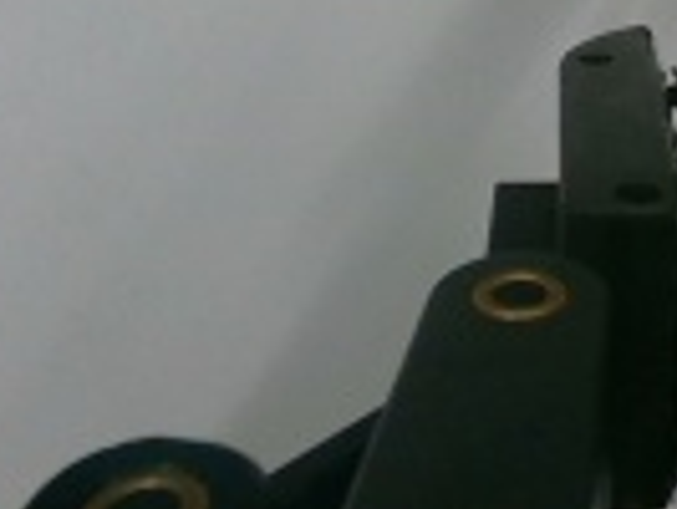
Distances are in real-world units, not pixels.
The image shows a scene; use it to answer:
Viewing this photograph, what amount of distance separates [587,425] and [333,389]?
0.096m

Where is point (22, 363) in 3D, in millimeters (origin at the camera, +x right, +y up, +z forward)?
(-41, -14, 163)

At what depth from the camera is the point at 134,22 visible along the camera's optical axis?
0.593 feet

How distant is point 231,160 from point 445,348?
10.4 cm

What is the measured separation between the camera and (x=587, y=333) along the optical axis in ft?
0.230

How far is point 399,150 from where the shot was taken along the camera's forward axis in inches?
6.65

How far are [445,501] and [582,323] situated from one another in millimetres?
18

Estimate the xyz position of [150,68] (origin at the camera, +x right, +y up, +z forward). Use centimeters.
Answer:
(-2.8, 2.9, 17.8)

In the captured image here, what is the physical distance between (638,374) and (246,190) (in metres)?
0.097

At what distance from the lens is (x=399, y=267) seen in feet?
0.532

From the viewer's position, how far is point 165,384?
16.0 centimetres

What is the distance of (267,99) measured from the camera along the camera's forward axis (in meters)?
0.174

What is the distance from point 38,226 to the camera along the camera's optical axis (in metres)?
0.170

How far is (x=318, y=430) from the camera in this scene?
0.155m

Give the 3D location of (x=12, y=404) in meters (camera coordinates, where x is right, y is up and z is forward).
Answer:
(-0.041, -0.019, 0.161)

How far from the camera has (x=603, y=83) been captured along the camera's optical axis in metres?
0.102

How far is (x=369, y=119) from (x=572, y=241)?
0.092m
